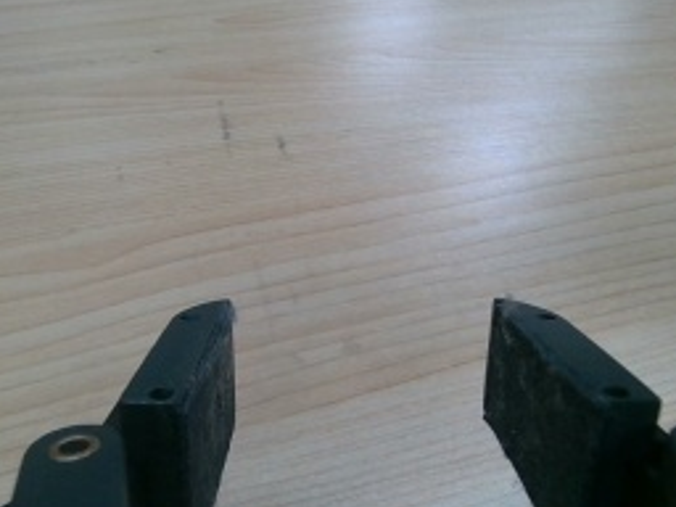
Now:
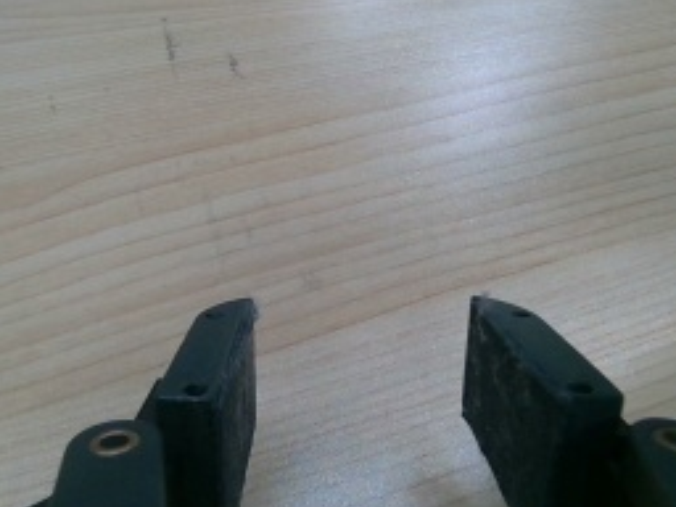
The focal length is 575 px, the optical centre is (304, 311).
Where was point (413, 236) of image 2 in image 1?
[443, 309]
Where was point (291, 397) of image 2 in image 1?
[332, 450]
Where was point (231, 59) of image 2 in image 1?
[279, 141]
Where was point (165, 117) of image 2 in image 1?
[220, 191]
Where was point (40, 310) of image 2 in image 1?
[107, 360]
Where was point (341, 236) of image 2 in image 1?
[379, 306]
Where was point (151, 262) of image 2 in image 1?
hidden
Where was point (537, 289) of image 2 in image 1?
hidden
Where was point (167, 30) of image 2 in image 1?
[223, 112]
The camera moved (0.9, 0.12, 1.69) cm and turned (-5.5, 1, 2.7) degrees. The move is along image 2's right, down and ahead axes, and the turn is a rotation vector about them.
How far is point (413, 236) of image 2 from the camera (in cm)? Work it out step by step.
Same point in image 1: (443, 309)
Lens distortion: small
Corrected for the turn = (443, 309) rotated by (5.5, -1, -2.7) degrees = (432, 247)
Disparity in x = 432 - 413 = 19 px
Pixels from centre = 432 - 304 = 128 px
Depth = (focal length · move right - pixels from centre · move ahead) / disparity = (575 · 0.9 - 128 · 1.69) / 19 = (517.5 - 216.32) / 19 = 301.18 / 19 = 15.9 cm
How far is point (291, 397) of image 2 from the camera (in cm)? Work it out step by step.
Same point in image 1: (332, 450)
Lens distortion: small
Corrected for the turn = (332, 450) rotated by (5.5, -1, -2.7) degrees = (327, 391)
Disparity in x = 327 - 291 = 36 px
Pixels from centre = 327 - 304 = 23 px
Depth = (focal length · move right - pixels from centre · move ahead) / disparity = (575 · 0.9 - 23 · 1.69) / 36 = (517.5 - 38.87) / 36 = 478.63 / 36 = 13.3 cm
